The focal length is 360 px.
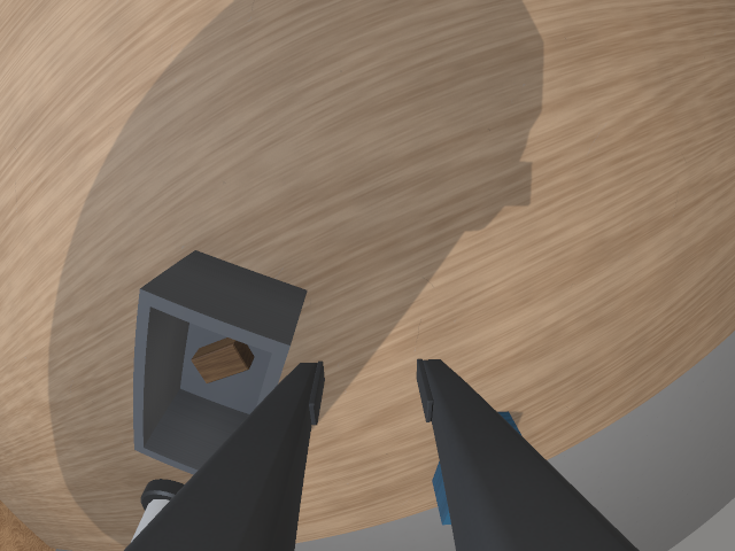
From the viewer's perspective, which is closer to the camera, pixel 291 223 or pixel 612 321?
pixel 291 223

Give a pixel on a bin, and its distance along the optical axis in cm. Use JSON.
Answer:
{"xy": [168, 344], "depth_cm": 20.2}

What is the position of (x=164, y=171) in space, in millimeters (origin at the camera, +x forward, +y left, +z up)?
(206, 132, 68)

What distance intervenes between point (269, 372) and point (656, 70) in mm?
346

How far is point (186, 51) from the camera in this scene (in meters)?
0.181

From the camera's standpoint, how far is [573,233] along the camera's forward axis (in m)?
0.231

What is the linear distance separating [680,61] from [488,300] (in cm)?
27.0

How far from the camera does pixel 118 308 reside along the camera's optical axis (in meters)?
0.235

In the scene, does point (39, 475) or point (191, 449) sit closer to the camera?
point (191, 449)

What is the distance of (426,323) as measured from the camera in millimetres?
248

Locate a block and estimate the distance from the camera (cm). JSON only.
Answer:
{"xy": [223, 359], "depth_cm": 22.7}

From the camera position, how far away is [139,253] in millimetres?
222

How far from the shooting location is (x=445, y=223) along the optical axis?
0.226 meters

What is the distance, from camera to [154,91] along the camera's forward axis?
188mm

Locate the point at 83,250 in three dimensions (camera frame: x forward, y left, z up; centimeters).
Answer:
(21.9, 21.7, 1.9)

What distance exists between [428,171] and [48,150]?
0.285m

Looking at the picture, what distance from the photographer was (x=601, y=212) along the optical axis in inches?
8.92

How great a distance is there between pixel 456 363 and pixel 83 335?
309 millimetres
